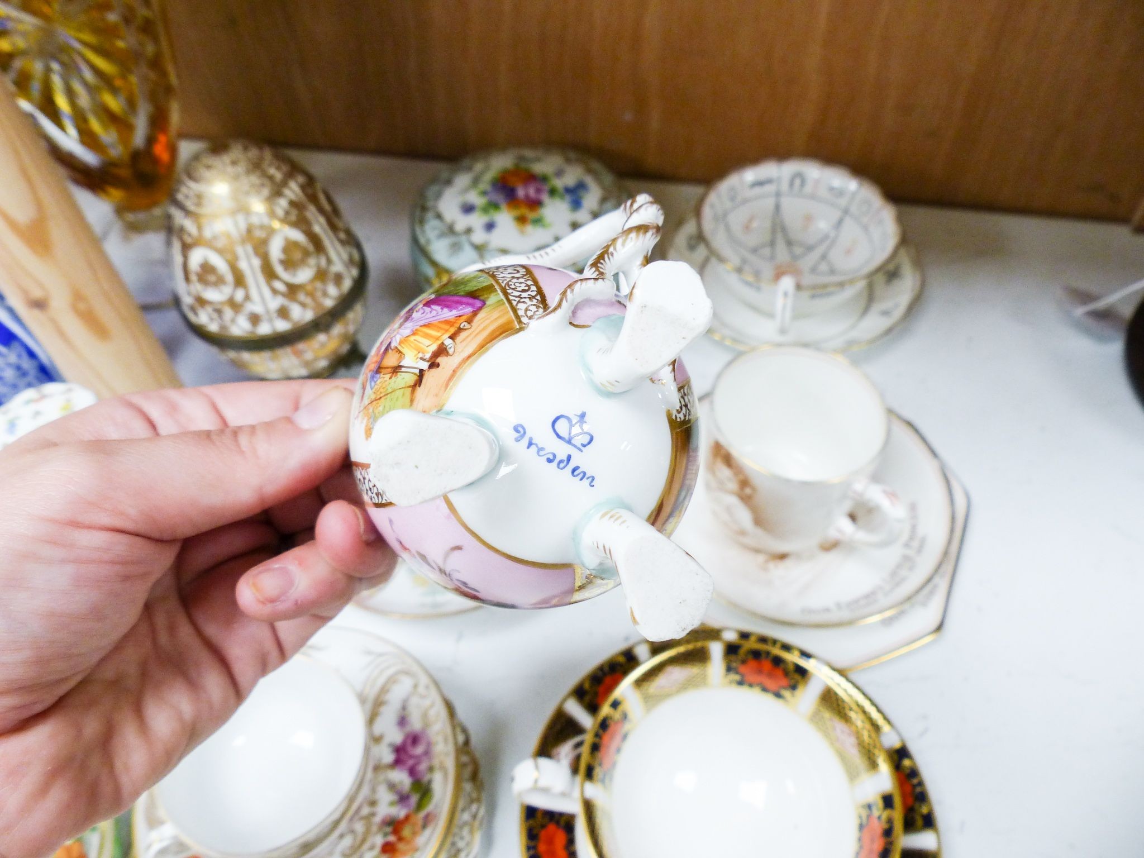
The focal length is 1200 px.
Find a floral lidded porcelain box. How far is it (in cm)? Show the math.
Location: (505, 207)
Opposite edges: (413, 239), (610, 171)
Span in the image = √((610 − 413)² + (239 − 171)²) = 208 px
True span ≈ 8.1 cm
Depth = focal length × true span ÷ span in the image = 1200 × 8.1 ÷ 208 = 46.7 cm
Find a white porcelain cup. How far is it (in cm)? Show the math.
Location: (800, 452)
Opposite edges: (752, 351), (841, 541)
Span in the image = √((841 − 752)² + (541 − 351)²) = 210 px
True span ≈ 7.6 cm
Depth = focal length × true span ÷ span in the image = 1200 × 7.6 ÷ 210 = 43.4 cm
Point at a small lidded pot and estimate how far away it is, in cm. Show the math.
Location: (265, 262)
Opposite edges: (209, 146), (322, 374)
Span in the image = √((322 − 209)² + (374 − 146)²) = 254 px
True span ≈ 9.0 cm
Depth = focal length × true span ÷ span in the image = 1200 × 9.0 ÷ 254 = 42.5 cm
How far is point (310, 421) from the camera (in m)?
0.346
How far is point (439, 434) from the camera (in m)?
0.263
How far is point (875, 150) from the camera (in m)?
0.530
